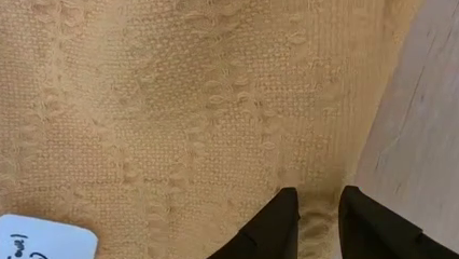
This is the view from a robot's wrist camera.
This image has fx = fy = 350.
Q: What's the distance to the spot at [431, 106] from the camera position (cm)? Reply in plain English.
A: From the viewpoint of this photo, the spot at [431, 106] is 13.2 centimetres away.
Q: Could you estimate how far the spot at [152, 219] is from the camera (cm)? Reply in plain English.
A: The camera sees the spot at [152, 219] at a depth of 14.1 centimetres.
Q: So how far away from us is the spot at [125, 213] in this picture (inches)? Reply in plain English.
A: The range from the camera to the spot at [125, 213] is 5.6 inches.
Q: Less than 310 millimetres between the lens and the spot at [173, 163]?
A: Yes.
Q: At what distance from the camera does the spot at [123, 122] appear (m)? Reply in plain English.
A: Along the camera's viewing axis, the spot at [123, 122] is 0.138 metres out.
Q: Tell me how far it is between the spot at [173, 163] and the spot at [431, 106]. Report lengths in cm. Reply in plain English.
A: Going straight from the spot at [173, 163] to the spot at [431, 106] covers 10.6 centimetres.
